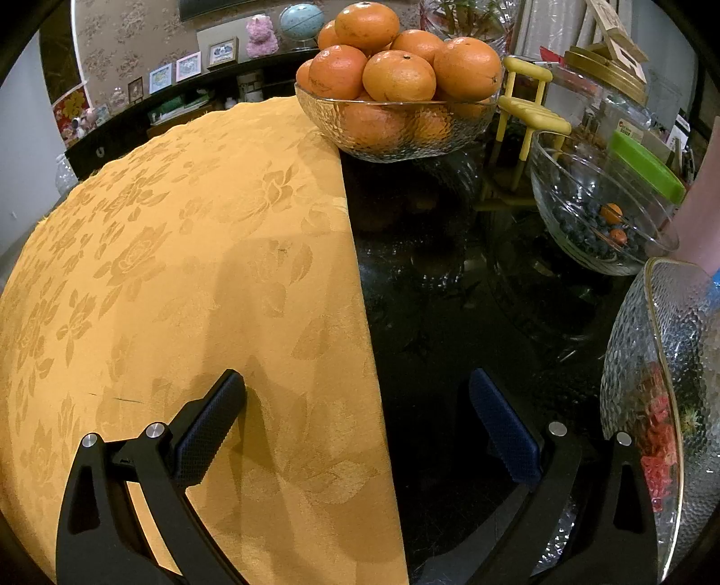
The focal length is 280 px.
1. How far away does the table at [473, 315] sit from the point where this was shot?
4.9 in
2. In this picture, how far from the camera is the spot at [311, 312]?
5.0 in
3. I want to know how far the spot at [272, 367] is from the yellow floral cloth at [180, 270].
3.7 in
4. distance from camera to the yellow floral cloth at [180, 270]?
5.8 in
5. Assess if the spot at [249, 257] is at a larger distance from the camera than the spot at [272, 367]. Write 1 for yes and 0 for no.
1
